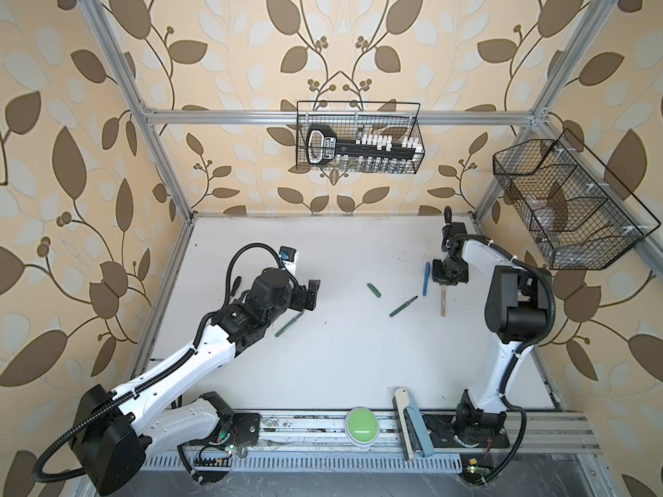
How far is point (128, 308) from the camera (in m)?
0.889
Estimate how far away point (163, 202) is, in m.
1.093
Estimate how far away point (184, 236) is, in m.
1.226
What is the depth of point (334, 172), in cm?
110.6
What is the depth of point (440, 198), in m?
1.187
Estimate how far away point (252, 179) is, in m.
1.126
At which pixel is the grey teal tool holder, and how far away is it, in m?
(414, 437), 0.721 m
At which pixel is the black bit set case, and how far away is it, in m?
(365, 152), 0.846 m
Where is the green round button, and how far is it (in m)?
(361, 428), 0.733 m
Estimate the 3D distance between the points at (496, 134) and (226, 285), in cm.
96.1
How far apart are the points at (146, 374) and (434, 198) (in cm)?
109.4
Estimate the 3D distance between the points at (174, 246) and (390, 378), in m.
0.908
